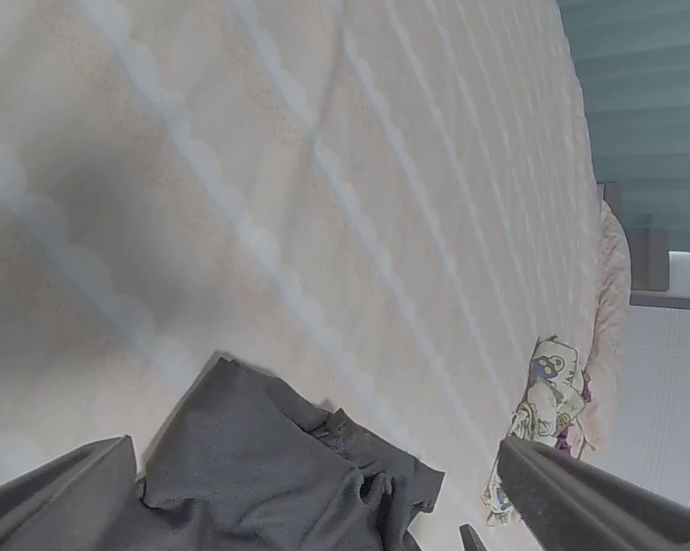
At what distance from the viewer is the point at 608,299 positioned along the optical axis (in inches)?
44.04

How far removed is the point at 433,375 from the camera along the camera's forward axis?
1.251ft

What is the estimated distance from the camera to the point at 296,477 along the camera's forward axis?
0.700 feet

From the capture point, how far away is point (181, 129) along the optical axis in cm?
17.4

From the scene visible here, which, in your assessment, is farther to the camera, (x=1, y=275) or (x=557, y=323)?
(x=557, y=323)

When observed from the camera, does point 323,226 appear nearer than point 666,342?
Yes

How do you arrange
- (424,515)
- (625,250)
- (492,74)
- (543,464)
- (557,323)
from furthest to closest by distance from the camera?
(625,250)
(557,323)
(492,74)
(424,515)
(543,464)

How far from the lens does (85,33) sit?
133mm

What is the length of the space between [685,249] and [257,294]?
203.8cm

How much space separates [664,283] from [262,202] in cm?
186.6

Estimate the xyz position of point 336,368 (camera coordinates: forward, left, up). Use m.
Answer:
(0.273, 0.006, -0.064)

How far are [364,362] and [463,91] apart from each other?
0.991 ft

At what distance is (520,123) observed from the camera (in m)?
0.553

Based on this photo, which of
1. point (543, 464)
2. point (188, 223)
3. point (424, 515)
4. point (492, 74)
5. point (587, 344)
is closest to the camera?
point (543, 464)

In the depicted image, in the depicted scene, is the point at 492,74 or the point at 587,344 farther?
the point at 587,344

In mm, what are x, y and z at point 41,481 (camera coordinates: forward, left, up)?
(62, 59, -42)

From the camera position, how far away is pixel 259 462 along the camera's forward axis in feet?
0.647

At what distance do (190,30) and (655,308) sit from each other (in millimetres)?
1812

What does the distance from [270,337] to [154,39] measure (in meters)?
0.167

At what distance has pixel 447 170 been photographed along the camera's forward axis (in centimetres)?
37.6

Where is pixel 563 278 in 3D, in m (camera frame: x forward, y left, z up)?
(0.810, -0.468, -0.009)

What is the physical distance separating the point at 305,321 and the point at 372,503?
14.9 cm

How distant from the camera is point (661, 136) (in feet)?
4.073
